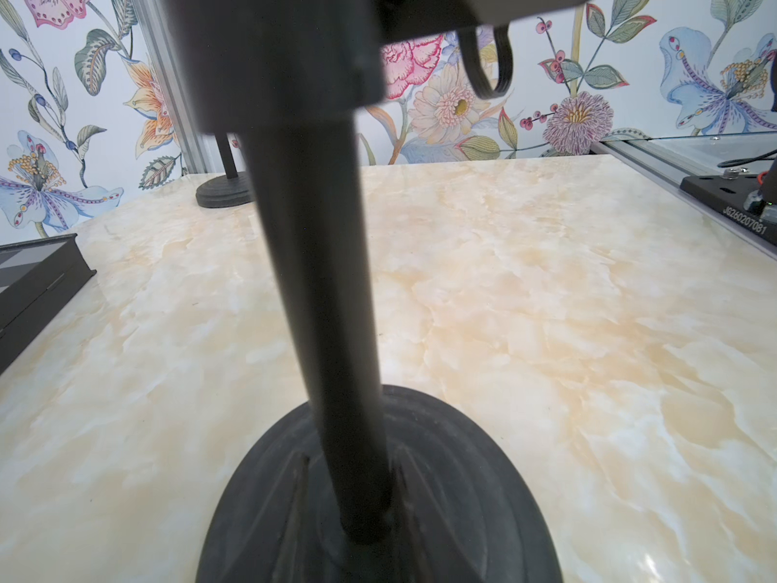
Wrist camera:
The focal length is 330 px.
[request] What forward distance along the gripper's pointing direction separates the fingertips from the black stand pole at [227, 191]?
[reply] about 395 millimetres
[request] how far left-right is the black stand pole at [227, 191] relative to the hand
[reply] 170 millimetres to the left
